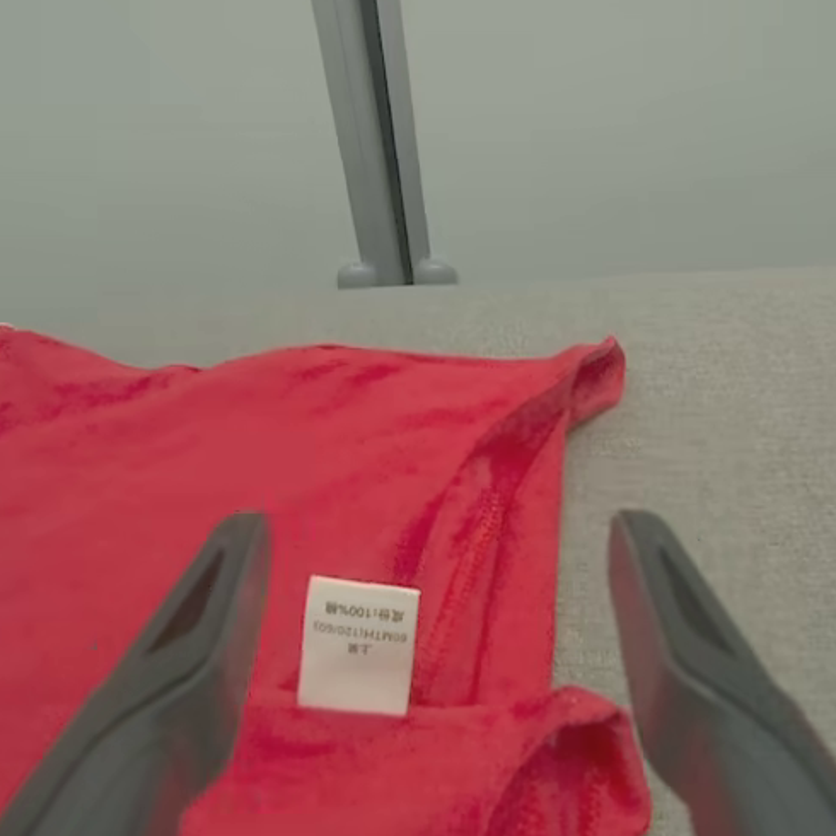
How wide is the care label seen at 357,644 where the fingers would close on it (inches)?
roughly 1.0 inches

